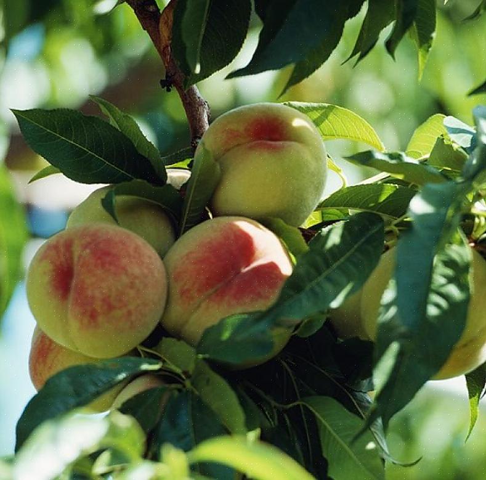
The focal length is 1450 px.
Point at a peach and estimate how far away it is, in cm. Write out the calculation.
Location: (97, 289)
Edges: (28, 273), (164, 304)
Apparent size = sqrt((164 - 28)^2 + (304 - 273)^2) = 139 px
True size: about 7.2 cm
Distance from the camera = focal length * true size / apparent size = 1450 * 7.2 / 139 = 75.1 cm
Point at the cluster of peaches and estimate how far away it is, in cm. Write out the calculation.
Location: (167, 268)
Edges: (31, 357), (322, 143)
Apparent size = sqrt((322 - 31)^2 + (357 - 143)^2) = 361 px
True size: about 18.9 cm
Distance from the camera = focal length * true size / apparent size = 1450 * 18.9 / 361 = 75.9 cm
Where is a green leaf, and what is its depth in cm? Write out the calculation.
Location: (422, 300)
Edges: (385, 426), (449, 182)
Apparent size = sqrt((449 - 385)^2 + (426 - 182)^2) = 252 px
True size: about 11.4 cm
Distance from the camera = focal length * true size / apparent size = 1450 * 11.4 / 252 = 65.6 cm
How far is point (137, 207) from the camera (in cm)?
78.9
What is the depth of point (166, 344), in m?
0.731
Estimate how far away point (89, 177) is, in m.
0.803
